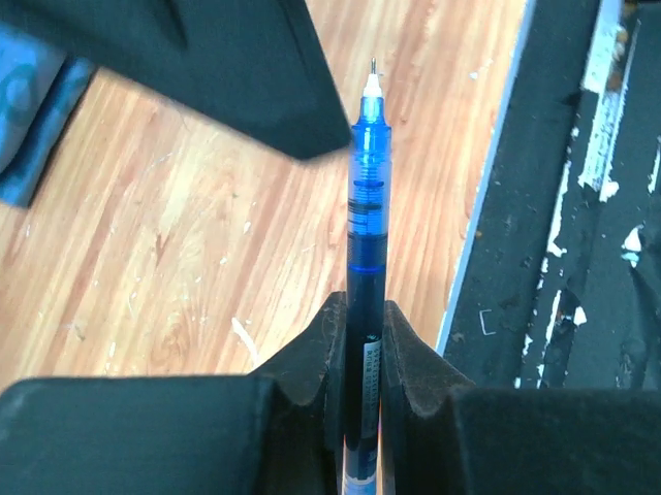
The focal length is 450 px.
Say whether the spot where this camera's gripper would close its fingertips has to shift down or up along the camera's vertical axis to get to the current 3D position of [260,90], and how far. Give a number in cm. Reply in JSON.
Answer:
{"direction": "up", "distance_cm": 5.0}

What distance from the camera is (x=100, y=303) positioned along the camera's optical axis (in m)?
0.325

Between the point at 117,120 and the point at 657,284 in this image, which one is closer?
the point at 657,284

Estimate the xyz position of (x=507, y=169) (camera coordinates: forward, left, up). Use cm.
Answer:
(22.7, -9.3, 4.1)

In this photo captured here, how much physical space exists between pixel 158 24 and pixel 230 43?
0.012m

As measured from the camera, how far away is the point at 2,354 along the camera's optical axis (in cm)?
35.5

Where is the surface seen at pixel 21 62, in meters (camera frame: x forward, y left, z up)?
(0.362, 0.237, 0.142)

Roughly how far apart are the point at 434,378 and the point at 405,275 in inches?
6.21

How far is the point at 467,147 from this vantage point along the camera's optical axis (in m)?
0.239

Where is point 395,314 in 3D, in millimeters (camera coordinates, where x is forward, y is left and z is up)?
(122, -18, -18)

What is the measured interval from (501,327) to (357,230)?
13.7 centimetres

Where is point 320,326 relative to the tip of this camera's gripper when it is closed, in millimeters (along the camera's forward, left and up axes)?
(-37, 14, 0)

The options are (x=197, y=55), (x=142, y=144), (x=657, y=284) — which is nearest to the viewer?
(x=197, y=55)

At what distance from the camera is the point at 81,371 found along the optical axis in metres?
0.316

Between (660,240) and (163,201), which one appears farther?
(163,201)

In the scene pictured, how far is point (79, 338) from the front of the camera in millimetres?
325

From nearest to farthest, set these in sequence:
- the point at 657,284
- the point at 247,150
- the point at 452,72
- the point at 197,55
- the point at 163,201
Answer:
the point at 197,55
the point at 657,284
the point at 452,72
the point at 247,150
the point at 163,201

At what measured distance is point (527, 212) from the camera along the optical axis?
21.7 centimetres

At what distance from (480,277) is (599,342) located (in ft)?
0.198

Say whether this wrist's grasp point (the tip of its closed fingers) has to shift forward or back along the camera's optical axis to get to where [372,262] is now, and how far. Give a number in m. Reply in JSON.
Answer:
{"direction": "back", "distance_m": 0.044}

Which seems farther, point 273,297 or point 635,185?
point 273,297

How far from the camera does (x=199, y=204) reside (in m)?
0.311

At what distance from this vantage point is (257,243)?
0.281 meters

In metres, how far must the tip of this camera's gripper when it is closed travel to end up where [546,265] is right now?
0.107

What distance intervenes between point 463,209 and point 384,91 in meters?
0.094

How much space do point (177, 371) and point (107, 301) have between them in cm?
8.4

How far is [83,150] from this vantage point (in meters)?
0.385
